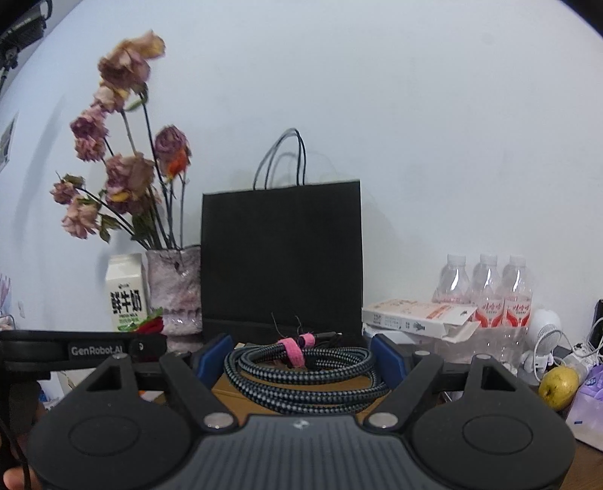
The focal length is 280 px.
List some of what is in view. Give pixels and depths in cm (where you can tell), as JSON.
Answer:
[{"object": "coiled braided cable", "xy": [305, 373]}, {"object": "rose", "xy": [151, 325], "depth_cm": 20.4}, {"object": "brown box", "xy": [226, 385]}, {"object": "black paper bag", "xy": [283, 256], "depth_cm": 38.5}, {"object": "flat carton", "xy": [415, 317], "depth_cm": 34.4}, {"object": "pear", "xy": [558, 383]}]

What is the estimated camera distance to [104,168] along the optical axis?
589 millimetres

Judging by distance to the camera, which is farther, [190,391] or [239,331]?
[239,331]

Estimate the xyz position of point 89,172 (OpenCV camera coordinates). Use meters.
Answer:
(-0.626, -0.290, 0.608)

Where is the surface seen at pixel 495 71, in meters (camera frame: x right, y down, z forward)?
(0.384, -0.397, 0.344)

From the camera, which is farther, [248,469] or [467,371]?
[467,371]

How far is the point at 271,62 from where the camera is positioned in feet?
1.482

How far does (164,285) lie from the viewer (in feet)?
1.392

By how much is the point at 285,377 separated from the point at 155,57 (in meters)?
0.378

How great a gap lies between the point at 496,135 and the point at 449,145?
0.348ft

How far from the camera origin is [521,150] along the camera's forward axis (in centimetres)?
36.3

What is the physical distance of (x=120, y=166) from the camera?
31.6 cm

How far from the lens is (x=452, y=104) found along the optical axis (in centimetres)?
38.5

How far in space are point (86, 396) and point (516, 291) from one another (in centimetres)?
52.9

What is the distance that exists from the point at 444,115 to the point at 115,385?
1.803 feet

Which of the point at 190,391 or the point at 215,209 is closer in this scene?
the point at 190,391

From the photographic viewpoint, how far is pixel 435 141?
40.6cm

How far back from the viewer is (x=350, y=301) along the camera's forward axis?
36.0 centimetres
